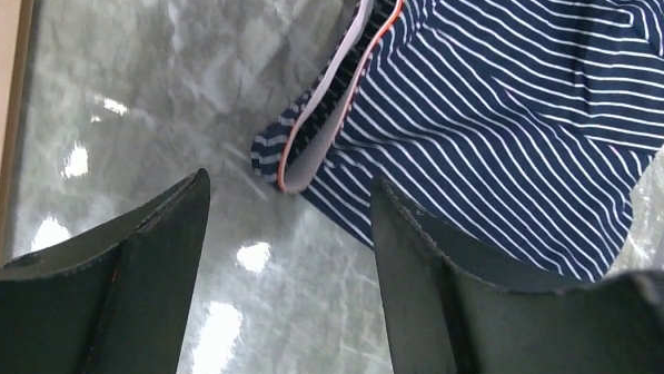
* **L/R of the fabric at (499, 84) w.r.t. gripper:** Right.
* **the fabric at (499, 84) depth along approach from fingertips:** 0.074 meters.
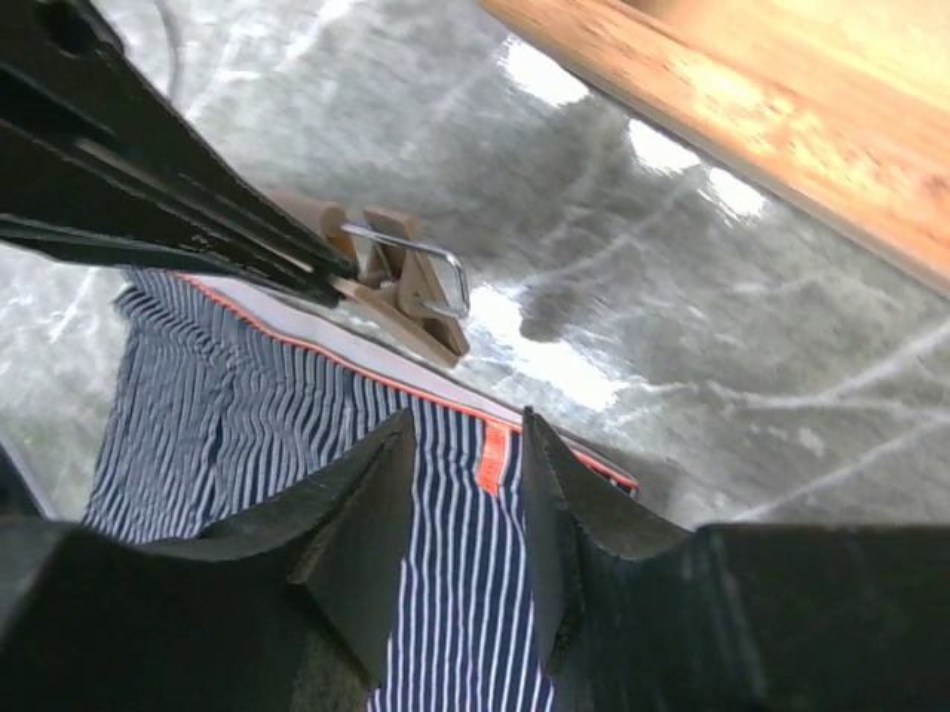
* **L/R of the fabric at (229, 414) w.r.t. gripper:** Left.
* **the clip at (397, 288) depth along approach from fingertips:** 0.037 meters.
